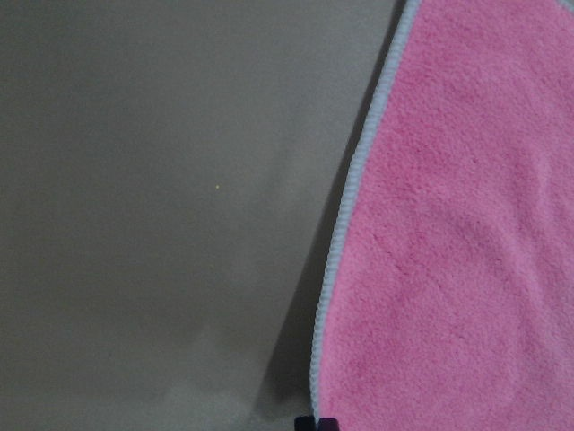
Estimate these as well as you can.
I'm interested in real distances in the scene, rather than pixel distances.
The Euclidean distance from pixel <199, 285> to pixel <438, 336> measures 111 mm.
The distance separating pixel <272, 21> and pixel <144, 283> is roughly 110 mm.
Between pixel <480, 330> and pixel <199, 285>, the one that comes first in depth is pixel <199, 285>.
Pixel <205, 362> is at a depth of 160 mm.
Behind pixel <272, 21>, at a greater camera distance, sits pixel <438, 336>, by 28 mm.
As far as I can tell, pixel <241, 284> is 163 mm from the camera.
